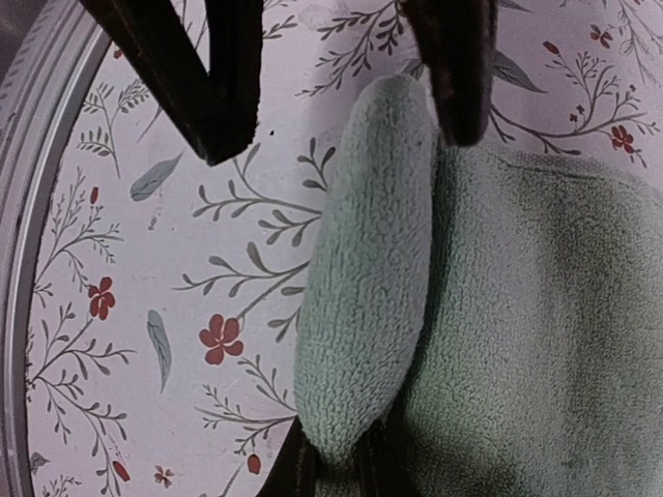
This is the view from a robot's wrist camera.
**Question:** Which lies at a shorter distance from the camera: the roll located at (368,269) or the surface at (82,465)? Answer in a sentence.
**Answer:** Looking at the roll located at (368,269) and the surface at (82,465), what sits nearer the lens is the roll located at (368,269).

**Question:** What is the distance between the surface at (82,465) and the roll located at (368,269), measured point to point? Answer in a sentence.
**Answer:** Going straight from the surface at (82,465) to the roll located at (368,269) covers 0.172 m.

**Question:** Please tell me the depth of the surface at (474,341) as seen from the camera. Answer in a sentence.
**Answer:** The camera depth at the surface at (474,341) is 0.088 m.

**Question:** Not the pixel distance, the real one: how far is the surface at (239,413) from the surface at (155,321)? Answer in a sentence.
**Answer:** As the crow flies, the surface at (239,413) to the surface at (155,321) is 0.048 m.

**Question:** How far does the camera sit from the surface at (155,321)? Answer in a sentence.
**Answer:** The distance between the lens and the surface at (155,321) is 0.124 m.

**Question:** Does the camera see the surface at (239,413) from a shorter distance than the surface at (473,360)? Reply YES or NO.
**Answer:** NO

**Question:** Compute the depth of the surface at (56,46) in camera coordinates. Answer in a sentence.
**Answer:** The surface at (56,46) is at a depth of 0.172 m.

**Question:** how far the surface at (473,360) from the surface at (110,386)
Answer in a sentence.
**Answer:** The Euclidean distance from the surface at (473,360) to the surface at (110,386) measures 0.142 m.

